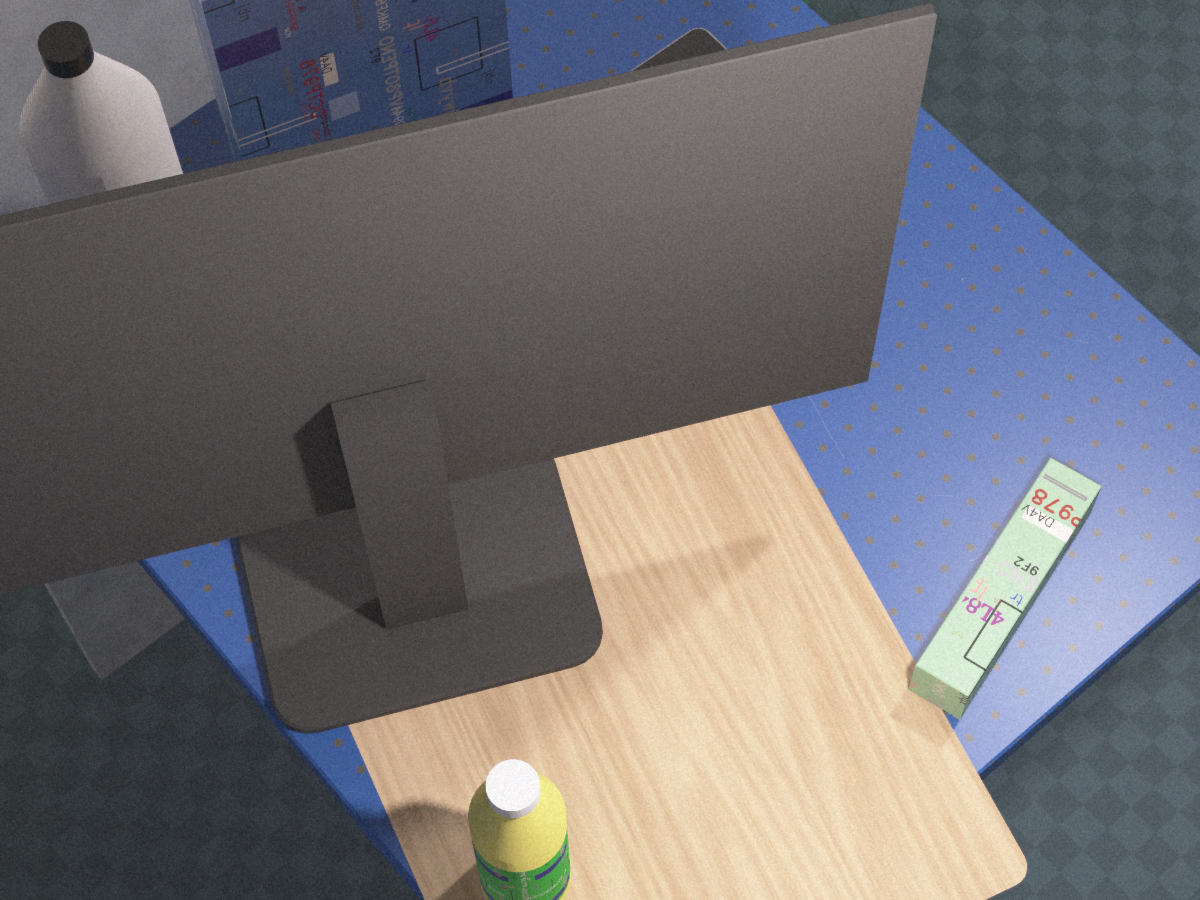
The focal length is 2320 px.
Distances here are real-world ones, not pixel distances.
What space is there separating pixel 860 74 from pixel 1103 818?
1.404m

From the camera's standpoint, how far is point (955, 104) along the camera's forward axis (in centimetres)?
277.2

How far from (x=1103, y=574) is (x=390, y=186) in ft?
2.097

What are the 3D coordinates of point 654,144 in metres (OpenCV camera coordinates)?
(0.027, -0.151, 1.150)

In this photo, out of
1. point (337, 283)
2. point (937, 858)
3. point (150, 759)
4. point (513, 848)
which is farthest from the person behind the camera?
point (150, 759)

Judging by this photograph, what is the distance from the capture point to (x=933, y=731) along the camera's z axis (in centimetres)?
149.2

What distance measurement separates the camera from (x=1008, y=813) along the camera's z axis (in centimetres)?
237.5

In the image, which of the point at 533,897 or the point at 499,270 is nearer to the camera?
the point at 499,270

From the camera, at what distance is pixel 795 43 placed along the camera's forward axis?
1.110m

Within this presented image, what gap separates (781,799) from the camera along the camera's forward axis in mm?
1473

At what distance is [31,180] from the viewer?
69.51 inches

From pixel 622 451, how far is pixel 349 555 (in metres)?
0.199

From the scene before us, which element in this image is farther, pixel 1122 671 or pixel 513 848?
pixel 1122 671

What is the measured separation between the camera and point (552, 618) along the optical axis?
152.0 centimetres

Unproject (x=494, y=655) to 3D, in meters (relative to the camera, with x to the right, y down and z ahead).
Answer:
(-0.068, 0.133, 1.509)

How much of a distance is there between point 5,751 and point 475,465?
3.908 ft

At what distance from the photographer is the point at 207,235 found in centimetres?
111.7
